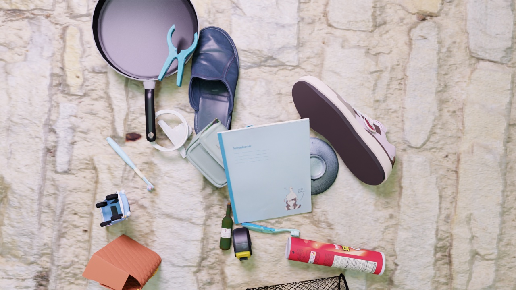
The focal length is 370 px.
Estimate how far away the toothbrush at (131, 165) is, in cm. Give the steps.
Opposite edges: (107, 136), (152, 190)
True span across the view ≈ 15.7 cm
Apparent span = √((152 - 107)² + (190 - 136)²) = 70 px
Depth = focal length × true span / apparent span = 370 × 15.7 / 70 = 83.0 cm
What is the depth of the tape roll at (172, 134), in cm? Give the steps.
Opposite edges: (174, 110), (164, 151)
True span across the view ≈ 9.4 cm
Apparent span = √((174 - 164)² + (151 - 110)²) = 42 px
Depth = focal length × true span / apparent span = 370 × 9.4 / 42 = 82.8 cm
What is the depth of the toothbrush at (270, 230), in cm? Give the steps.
Opposite edges: (241, 224), (299, 233)
True span across the view ≈ 13.5 cm
Apparent span = √((299 - 241)² + (233 - 224)²) = 59 px
Depth = focal length × true span / apparent span = 370 × 13.5 / 59 = 84.7 cm
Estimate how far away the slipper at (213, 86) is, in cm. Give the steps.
Opposite edges: (210, 26), (197, 133)
True span across the view ≈ 23.7 cm
Apparent span = √((210 - 197)² + (133 - 26)²) = 108 px
Depth = focal length × true span / apparent span = 370 × 23.7 / 108 = 81.2 cm
